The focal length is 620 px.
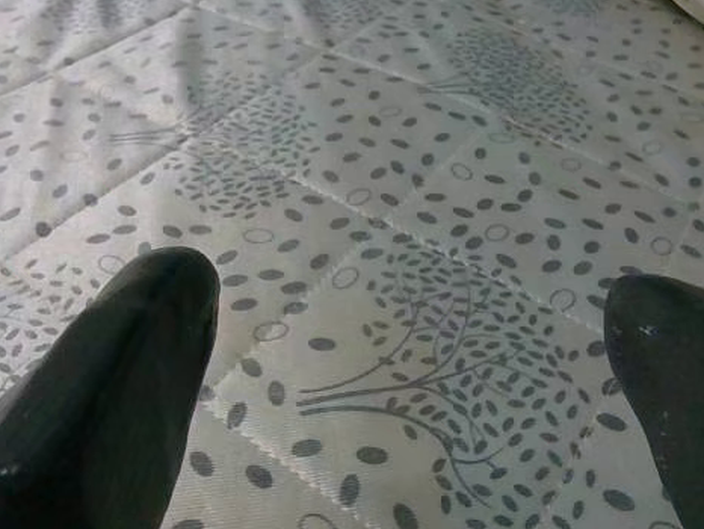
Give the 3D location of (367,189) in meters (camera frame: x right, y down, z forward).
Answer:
(0.007, -0.032, 0.260)

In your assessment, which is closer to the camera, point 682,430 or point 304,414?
point 682,430

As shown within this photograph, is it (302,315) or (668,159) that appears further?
(668,159)

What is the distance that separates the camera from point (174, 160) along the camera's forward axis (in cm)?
27.2

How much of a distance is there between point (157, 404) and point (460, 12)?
35.6cm

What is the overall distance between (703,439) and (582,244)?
177 millimetres

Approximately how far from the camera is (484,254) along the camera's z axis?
0.23 meters

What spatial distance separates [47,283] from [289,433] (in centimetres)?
10.9

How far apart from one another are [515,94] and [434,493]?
0.22m

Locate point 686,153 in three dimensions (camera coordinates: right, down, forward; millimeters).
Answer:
(161, -53, 287)

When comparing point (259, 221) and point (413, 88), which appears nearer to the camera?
point (259, 221)

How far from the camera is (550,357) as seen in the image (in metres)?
0.20

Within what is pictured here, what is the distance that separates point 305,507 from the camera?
17.1 cm

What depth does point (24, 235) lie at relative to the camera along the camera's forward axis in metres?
0.24

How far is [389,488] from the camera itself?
174mm

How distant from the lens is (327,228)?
244mm

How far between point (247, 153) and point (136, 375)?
0.708ft

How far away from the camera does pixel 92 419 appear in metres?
0.06

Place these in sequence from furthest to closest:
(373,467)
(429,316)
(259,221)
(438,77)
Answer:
(438,77)
(259,221)
(429,316)
(373,467)

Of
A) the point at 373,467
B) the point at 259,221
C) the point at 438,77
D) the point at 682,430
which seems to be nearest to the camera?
the point at 682,430

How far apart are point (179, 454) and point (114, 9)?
1.154 feet

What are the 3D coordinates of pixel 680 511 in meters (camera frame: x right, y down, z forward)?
(0.044, 0.033, 0.080)

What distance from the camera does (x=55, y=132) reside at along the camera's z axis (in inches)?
11.30
